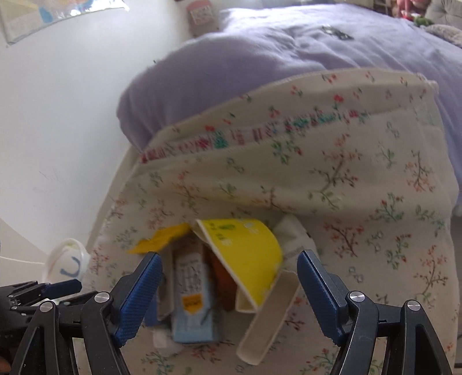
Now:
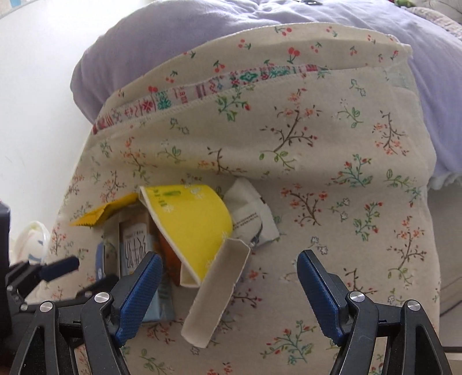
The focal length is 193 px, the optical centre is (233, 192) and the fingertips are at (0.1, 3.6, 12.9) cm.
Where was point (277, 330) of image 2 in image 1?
[316, 350]
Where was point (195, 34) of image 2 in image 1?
[248, 76]
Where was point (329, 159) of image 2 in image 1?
[368, 198]
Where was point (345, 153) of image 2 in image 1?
[381, 192]
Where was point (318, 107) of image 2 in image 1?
[359, 151]
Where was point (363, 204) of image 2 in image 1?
[394, 236]
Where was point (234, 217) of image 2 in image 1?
[283, 249]
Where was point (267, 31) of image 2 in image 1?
[316, 79]
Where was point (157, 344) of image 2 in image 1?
[202, 363]
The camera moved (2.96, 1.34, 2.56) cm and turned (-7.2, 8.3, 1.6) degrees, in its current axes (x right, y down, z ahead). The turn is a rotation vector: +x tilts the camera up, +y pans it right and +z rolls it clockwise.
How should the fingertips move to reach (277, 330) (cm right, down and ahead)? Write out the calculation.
Match in image 1: (316, 350)
Lens distortion: too large to triangulate
Estimated depth ≈ 16.1 cm
Right of the camera ≈ 4.6 cm
Down from the camera ≈ 14.5 cm
From the fingertips = (right, down, depth) - fingertips = (4.6, 14.5, 16.1) - (0.1, 3.6, 12.9) = (4.5, 10.9, 3.2) cm
Would the fingertips close on that exact spot? no
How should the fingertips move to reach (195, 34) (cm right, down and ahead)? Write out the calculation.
Match in image 1: (248, 76)
Lens distortion: too large to triangulate
Estimated depth ≈ 16.0 cm
Right of the camera ≈ -4.3 cm
Down from the camera ≈ -17.9 cm
From the fingertips = (right, down, depth) - fingertips = (-4.3, -17.9, 16.0) - (0.1, 3.6, 12.9) = (-4.4, -21.5, 3.1) cm
Would the fingertips close on that exact spot? no
